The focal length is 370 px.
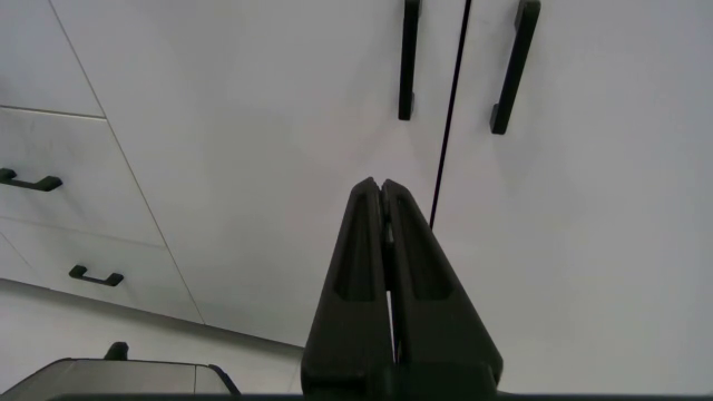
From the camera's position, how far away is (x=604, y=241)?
380 mm

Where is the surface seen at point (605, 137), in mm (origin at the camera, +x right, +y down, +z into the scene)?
(220, -56, 315)

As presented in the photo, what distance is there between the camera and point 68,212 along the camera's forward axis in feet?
1.888

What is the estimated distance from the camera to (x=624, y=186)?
338mm

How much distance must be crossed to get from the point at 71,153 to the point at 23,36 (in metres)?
0.151

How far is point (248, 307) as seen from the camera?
2.035 ft

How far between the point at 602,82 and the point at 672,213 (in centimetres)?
15.9

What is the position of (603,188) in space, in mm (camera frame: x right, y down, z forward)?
(238, -12, 344)

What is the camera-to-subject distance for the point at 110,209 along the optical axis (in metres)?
0.543

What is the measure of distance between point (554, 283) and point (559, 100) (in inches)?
9.11

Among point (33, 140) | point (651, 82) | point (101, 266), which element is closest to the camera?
point (651, 82)

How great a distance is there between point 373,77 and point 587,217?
258 millimetres

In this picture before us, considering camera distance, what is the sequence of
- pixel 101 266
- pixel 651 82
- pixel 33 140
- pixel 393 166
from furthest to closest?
pixel 101 266 → pixel 33 140 → pixel 393 166 → pixel 651 82

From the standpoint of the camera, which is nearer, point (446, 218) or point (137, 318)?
point (446, 218)

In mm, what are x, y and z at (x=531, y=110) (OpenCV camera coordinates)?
(155, -79, 314)

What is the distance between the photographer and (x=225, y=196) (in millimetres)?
465

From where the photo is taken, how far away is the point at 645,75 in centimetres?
27.9

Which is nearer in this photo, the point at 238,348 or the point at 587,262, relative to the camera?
the point at 587,262

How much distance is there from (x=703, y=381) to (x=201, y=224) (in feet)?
2.313

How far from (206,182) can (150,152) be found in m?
0.076

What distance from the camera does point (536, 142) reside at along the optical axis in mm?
331

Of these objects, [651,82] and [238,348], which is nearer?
[651,82]

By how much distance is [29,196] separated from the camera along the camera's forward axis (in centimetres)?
57.6
